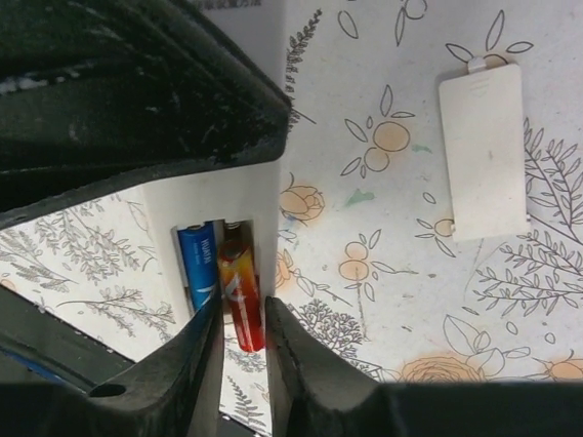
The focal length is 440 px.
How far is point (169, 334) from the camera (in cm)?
25.4
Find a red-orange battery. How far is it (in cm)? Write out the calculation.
Position in the image: (234, 253)
Opposite edges: (226, 299), (258, 293)
Size in the image = sqrt((258 - 226)^2 + (299 - 293)^2) = 33 px
Actual size: about 1.0 cm
Depth = focal length * actual size / size in the image = 440 * 1.0 / 33 = 13.3 cm
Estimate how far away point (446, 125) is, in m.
0.15
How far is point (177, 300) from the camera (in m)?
0.14
